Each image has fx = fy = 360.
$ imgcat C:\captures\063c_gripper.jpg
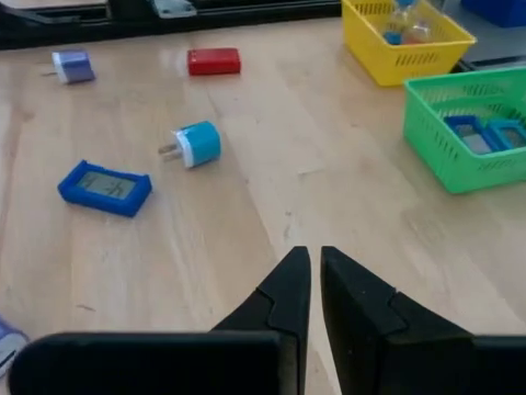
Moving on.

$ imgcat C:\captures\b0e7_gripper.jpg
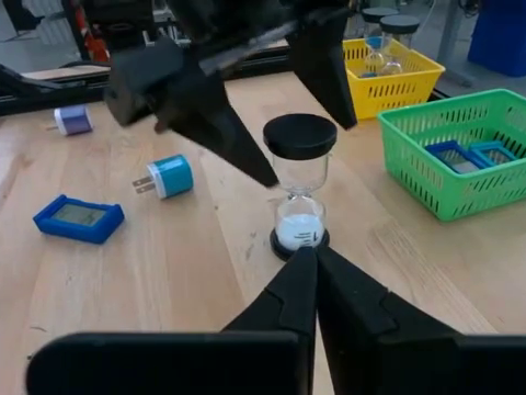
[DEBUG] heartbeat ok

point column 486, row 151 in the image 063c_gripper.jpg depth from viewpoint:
32.8 cm
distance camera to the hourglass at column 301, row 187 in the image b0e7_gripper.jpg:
23.0 cm
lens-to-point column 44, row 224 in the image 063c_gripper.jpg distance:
27.8 cm
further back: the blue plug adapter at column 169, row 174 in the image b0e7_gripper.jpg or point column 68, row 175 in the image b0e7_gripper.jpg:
Point column 68, row 175 in the image b0e7_gripper.jpg
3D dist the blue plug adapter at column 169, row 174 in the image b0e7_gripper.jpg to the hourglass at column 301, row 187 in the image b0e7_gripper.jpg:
14.3 cm
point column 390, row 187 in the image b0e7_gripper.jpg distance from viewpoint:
32.9 cm
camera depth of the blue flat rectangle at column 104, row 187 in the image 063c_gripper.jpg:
28.7 cm
